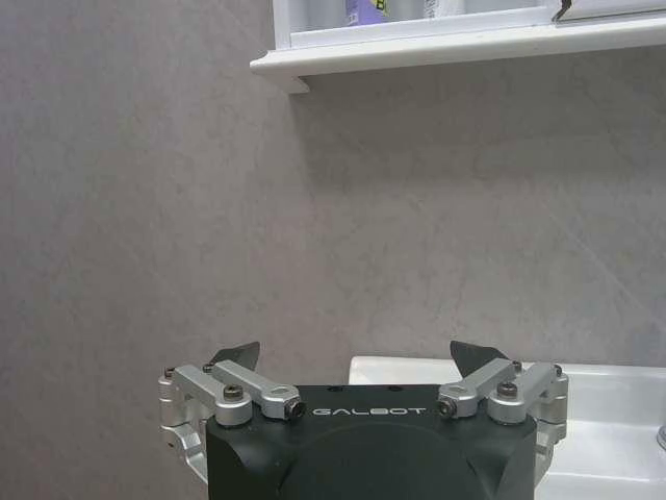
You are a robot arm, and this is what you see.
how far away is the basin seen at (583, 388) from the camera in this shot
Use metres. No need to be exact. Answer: 0.51 metres.
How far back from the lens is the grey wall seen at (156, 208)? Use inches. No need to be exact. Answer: 23 inches.
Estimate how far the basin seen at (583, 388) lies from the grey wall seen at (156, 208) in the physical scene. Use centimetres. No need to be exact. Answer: 62 centimetres.
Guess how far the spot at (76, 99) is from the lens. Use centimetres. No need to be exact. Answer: 56 centimetres.
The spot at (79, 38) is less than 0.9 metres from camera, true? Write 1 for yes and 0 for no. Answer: 1
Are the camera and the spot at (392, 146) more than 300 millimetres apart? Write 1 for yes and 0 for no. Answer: 1
